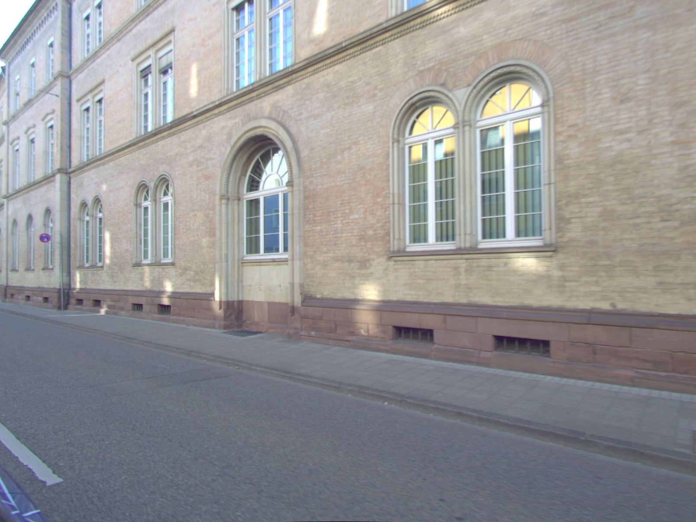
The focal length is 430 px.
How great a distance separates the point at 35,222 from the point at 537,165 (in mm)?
23327

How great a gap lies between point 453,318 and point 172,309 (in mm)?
9068

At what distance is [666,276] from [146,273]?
13680 millimetres

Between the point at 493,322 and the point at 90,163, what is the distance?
17.1 meters

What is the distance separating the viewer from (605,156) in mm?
5798

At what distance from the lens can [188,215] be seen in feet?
41.2

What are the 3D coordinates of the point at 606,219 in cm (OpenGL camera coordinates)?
(340, 53, -577)

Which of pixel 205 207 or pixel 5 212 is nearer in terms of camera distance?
pixel 205 207

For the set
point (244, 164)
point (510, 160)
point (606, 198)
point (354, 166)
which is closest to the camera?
point (606, 198)

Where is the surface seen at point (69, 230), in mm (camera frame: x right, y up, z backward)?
(-12181, 1311, -18769)

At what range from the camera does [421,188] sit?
328 inches

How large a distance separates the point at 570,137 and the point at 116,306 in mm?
15178

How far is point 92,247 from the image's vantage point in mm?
17353

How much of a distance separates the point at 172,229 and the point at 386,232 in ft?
25.8

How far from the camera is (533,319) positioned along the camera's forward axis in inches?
248

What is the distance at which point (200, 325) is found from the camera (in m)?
11.7

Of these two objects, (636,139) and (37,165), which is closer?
(636,139)

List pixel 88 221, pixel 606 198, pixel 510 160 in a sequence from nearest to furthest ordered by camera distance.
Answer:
pixel 606 198
pixel 510 160
pixel 88 221

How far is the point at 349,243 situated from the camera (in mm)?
8601

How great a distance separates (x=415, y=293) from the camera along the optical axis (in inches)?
301

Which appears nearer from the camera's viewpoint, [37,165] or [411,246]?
[411,246]

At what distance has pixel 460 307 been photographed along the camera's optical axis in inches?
275

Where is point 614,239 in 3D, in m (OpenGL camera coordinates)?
(3.48, 0.28, -5.74)
